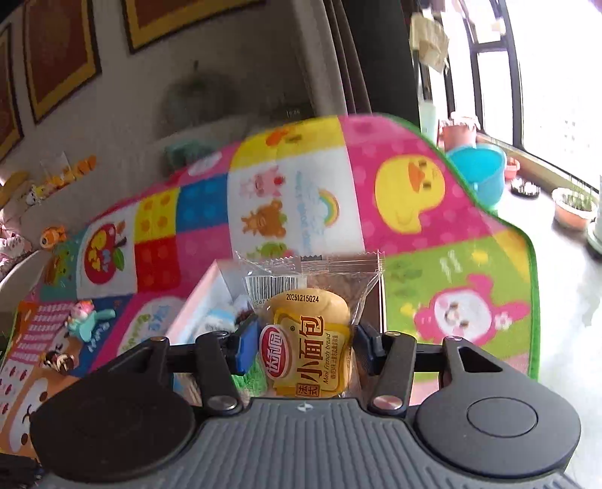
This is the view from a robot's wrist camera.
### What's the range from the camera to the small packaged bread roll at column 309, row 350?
Roughly 115 mm from the viewpoint.

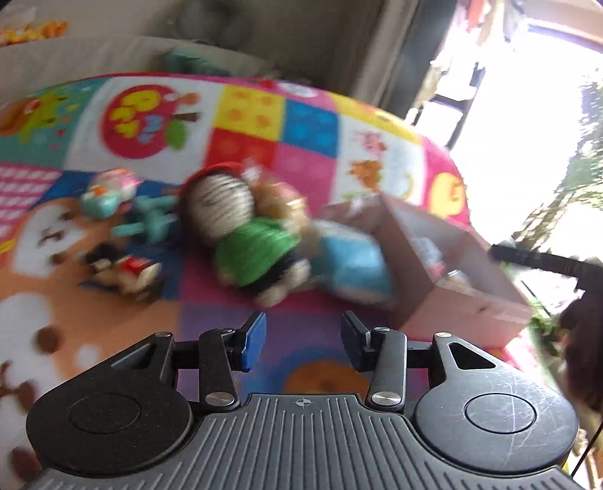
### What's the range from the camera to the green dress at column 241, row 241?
Roughly 220 mm from the viewpoint.

